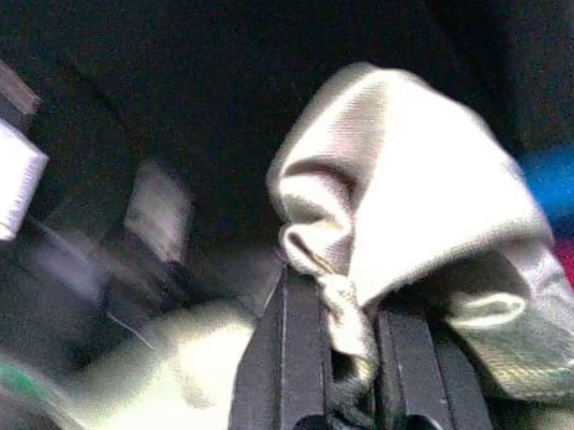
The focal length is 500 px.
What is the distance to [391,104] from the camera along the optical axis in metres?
0.094

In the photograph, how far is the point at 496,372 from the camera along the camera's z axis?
0.084m

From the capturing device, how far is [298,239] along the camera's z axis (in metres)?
0.090

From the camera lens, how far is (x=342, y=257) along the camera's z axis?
0.085m

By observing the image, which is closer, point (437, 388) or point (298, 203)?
point (437, 388)

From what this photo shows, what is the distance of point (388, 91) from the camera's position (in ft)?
0.313

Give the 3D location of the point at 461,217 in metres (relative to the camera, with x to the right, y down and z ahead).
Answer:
(0.027, 0.000, 0.077)

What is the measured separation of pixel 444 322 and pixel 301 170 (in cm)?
3.7

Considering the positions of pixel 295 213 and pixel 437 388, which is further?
pixel 295 213

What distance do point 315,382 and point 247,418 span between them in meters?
0.010

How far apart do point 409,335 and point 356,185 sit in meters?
0.030

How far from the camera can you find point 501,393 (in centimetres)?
8.5

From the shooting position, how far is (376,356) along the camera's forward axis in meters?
0.076

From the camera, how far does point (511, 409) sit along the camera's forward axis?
8.7 cm

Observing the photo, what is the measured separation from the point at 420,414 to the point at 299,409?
16mm

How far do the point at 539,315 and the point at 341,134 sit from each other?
4.5cm

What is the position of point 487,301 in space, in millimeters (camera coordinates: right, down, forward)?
(32, 14, 81)

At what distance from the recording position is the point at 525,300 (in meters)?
0.078

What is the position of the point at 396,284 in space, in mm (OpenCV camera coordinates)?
(17, 11, 78)

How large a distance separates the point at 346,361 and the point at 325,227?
0.076 feet
